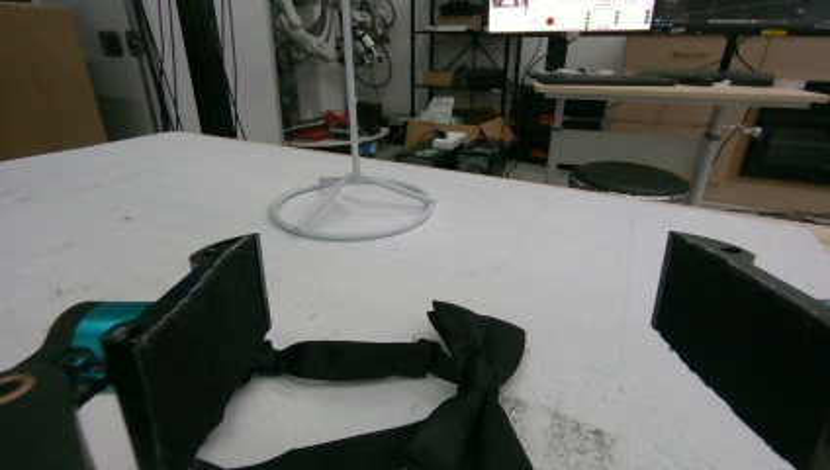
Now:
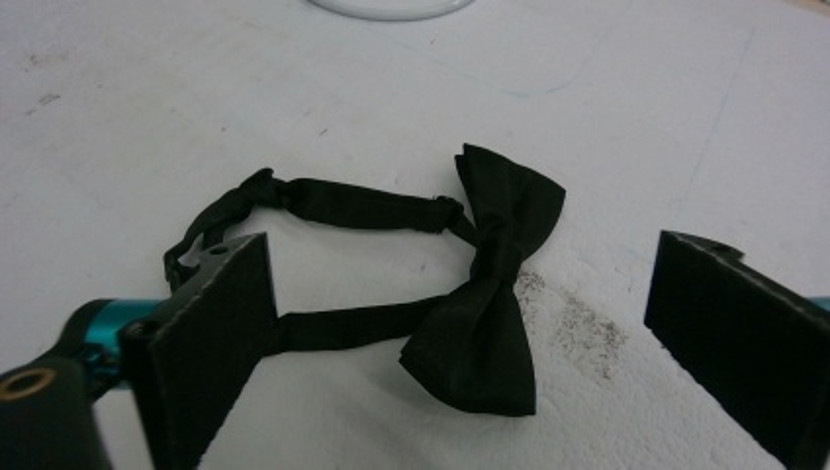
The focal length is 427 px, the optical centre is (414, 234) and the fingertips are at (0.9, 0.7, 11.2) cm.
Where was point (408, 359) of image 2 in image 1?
[411, 457]
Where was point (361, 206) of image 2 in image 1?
[351, 358]
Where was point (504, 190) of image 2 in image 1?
[471, 329]
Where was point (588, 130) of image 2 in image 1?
[531, 290]
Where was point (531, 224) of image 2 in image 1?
[501, 354]
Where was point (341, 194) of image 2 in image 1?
[333, 350]
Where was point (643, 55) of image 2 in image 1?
[558, 240]
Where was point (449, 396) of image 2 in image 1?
out of view
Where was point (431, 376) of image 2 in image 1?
out of view
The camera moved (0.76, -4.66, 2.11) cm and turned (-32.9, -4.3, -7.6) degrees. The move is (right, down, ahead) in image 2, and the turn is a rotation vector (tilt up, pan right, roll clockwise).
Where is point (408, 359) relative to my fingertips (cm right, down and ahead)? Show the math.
In image 1: (411, 457)
Lens distortion: small
With the camera's turn undone = (411, 457) rotated by (32.9, 4.3, 7.6) degrees = (432, 195)
Disparity in y = 195 - 359 = -164 px
Pixels from centre = 195 - 234 = -39 px
Depth = (focal length × move down - pixels from centre × move ahead) / disparity = (427 × (-4.66) - (-39) × 2.11) / (-164) = (-1989.82 - (-82.29)) / (-164) = -1907.53 / (-164) = 11.6 cm
Right of the camera = (x - centre x) × depth / focal length = (408 - 414) × 11.6 / 427 = -0.2 cm
Down from the camera = (y - centre y) × depth / focal length = (359 - 234) × 11.6 / 427 = 3.4 cm
Offset = (right, down, depth) - fingertips = (-0.2, 3.4, 11.6) - (0.9, 0.7, 11.2) = (-1.1, 2.7, 0.4) cm
Between the fingers? no
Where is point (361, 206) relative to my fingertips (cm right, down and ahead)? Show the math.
In image 1: (351, 358)
Lens distortion: small
With the camera's turn undone = (351, 358) rotated by (32.9, 4.3, 7.6) degrees = (385, 99)
Disparity in y = 99 - 206 = -107 px
Pixels from centre = 99 - 234 = -135 px
Depth = (focal length × move down - pixels from centre × move ahead) / disparity = (427 × (-4.66) - (-135) × 2.11) / (-107) = (-1989.82 - (-284.85)) / (-107) = -1704.97 / (-107) = 15.9 cm
Right of the camera = (x - centre x) × depth / focal length = (361 - 414) × 15.9 / 427 = -2.0 cm
Down from the camera = (y - centre y) × depth / focal length = (206 - 234) × 15.9 / 427 = -1.0 cm
Offset = (right, down, depth) - fingertips = (-2.0, -1.0, 15.9) - (0.9, 0.7, 11.2) = (-2.9, -1.7, 4.7) cm
Between the fingers? no
